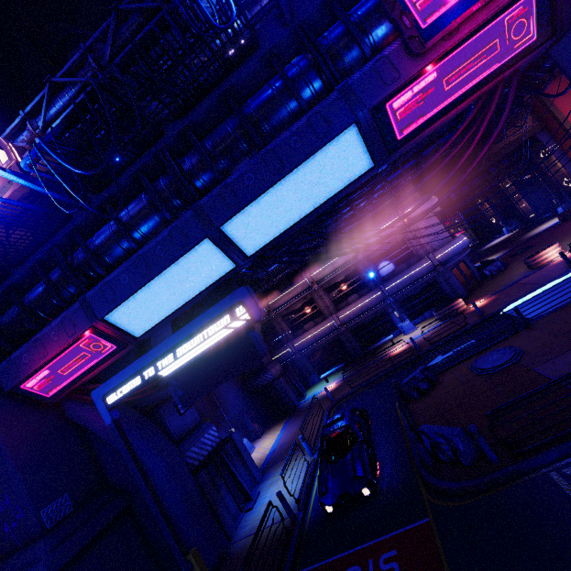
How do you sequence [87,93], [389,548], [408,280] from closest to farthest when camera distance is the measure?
[87,93] < [389,548] < [408,280]

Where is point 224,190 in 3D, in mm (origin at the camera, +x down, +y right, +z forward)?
(-2691, -1740, 8340)

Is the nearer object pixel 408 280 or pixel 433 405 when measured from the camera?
pixel 433 405

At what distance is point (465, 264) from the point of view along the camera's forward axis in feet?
89.4

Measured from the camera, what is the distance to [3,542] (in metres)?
9.76

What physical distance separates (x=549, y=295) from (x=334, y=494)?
15.7 metres

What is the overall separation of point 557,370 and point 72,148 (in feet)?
51.6

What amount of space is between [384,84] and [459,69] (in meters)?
1.92

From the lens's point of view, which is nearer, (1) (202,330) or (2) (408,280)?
(1) (202,330)

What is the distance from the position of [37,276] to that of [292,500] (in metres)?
13.0

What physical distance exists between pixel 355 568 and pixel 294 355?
20731 mm

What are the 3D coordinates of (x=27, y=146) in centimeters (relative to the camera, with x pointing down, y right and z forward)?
(-738, -1373, 1569)

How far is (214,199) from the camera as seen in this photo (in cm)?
841

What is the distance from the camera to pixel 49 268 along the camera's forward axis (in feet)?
35.3

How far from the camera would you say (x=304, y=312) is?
29077mm

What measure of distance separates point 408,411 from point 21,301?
1537cm

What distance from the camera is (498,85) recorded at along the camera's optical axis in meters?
7.72

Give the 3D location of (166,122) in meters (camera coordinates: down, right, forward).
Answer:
(-4.72, -3.46, 8.57)

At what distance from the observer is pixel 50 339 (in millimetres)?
9951

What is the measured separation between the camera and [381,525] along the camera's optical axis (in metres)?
8.19

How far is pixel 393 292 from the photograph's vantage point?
85.3 feet

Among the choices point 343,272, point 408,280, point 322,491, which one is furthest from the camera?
point 343,272

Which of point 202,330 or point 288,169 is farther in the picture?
point 288,169
